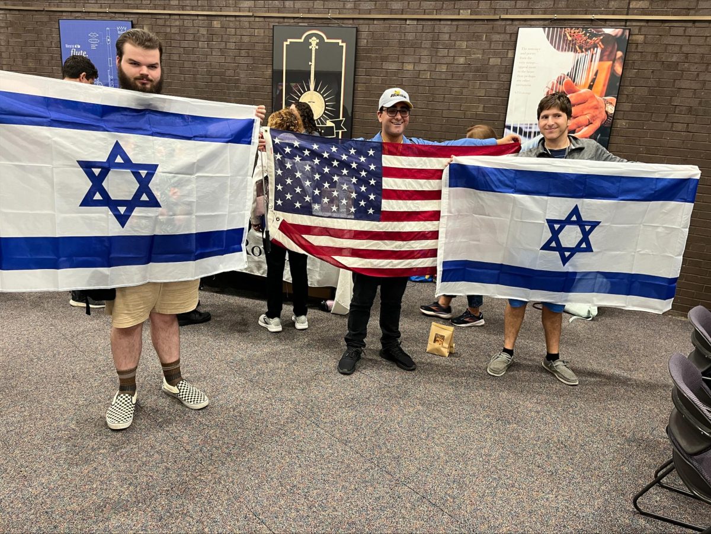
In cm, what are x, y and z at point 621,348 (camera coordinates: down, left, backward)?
(60, -196, -340)

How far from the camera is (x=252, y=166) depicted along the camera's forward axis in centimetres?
231

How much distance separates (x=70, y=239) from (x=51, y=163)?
297 millimetres

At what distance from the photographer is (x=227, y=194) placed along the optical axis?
7.26 feet

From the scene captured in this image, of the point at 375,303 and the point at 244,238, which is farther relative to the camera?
the point at 375,303

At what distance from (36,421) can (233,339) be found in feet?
3.98

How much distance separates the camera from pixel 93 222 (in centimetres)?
187

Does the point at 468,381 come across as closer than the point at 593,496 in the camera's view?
No

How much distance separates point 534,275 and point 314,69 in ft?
11.2

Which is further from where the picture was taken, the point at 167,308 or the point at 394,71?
the point at 394,71

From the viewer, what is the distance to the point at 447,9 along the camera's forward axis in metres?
4.46

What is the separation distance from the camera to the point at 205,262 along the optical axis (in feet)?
7.21

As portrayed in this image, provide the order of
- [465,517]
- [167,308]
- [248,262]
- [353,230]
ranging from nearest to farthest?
1. [465,517]
2. [167,308]
3. [353,230]
4. [248,262]

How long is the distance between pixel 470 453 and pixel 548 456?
14.0 inches

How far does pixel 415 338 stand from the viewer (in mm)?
3375

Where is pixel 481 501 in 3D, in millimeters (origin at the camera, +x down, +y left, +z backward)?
(914, -494, -1803)

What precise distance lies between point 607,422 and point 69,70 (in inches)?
165

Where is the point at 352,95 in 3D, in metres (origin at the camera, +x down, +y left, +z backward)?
(-1.81, 0.03, -4.87)

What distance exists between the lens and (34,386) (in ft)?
8.00

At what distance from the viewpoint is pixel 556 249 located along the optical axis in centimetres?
257

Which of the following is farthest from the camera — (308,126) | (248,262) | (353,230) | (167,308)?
(248,262)

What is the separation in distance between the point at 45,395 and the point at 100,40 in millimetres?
4486

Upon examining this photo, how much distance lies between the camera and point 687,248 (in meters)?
4.29
